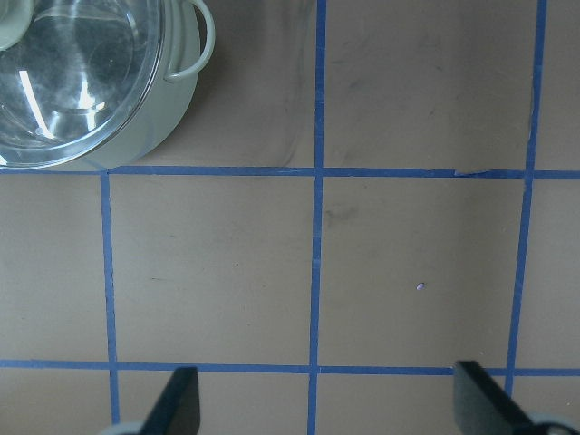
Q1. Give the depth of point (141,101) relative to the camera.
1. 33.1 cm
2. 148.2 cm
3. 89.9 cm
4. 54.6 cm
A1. 1. 33.1 cm

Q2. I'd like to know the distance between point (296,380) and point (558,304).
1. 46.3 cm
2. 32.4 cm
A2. 2. 32.4 cm

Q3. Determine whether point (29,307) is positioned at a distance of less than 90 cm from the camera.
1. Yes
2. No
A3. 1. Yes

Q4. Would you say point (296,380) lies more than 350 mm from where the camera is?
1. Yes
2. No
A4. 1. Yes

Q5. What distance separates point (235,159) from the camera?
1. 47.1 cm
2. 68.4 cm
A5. 1. 47.1 cm

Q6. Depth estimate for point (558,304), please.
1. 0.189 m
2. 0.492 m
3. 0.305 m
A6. 2. 0.492 m

